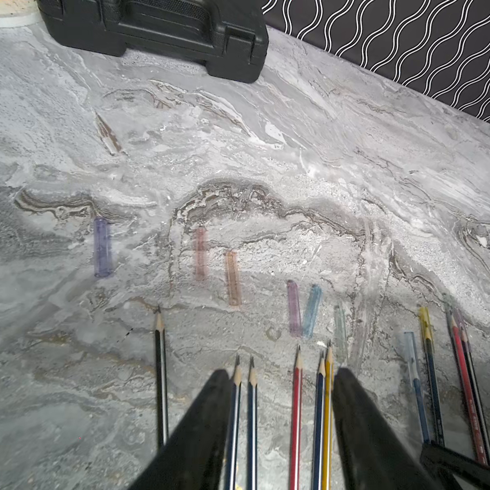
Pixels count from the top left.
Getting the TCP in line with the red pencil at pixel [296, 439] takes 0.010 m to the right and 0.145 m down.
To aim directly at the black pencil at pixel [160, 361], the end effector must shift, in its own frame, down.
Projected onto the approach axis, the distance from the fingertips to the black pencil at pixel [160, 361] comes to 0.079 m.
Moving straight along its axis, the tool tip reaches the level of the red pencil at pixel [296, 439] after 0.060 m.
